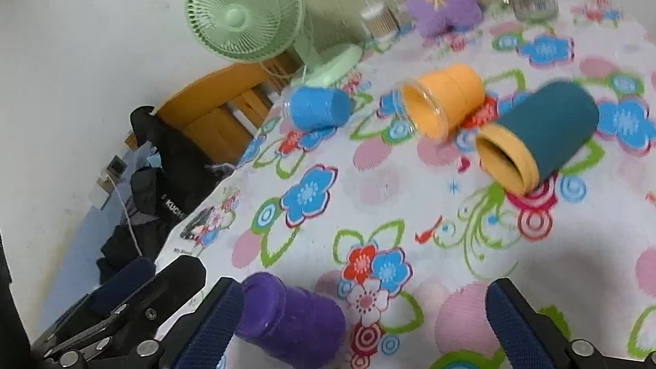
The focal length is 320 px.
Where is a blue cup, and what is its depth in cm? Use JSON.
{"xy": [318, 106], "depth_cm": 42.4}
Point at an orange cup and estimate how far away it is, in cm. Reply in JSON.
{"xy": [440, 100], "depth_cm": 28.3}
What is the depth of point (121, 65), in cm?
80.7
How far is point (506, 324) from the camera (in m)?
0.093
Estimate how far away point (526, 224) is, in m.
0.223
